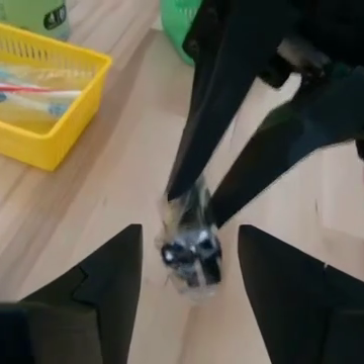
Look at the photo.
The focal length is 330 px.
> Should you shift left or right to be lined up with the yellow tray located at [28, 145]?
Left
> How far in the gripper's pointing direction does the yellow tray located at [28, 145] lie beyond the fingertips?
14.4 centimetres
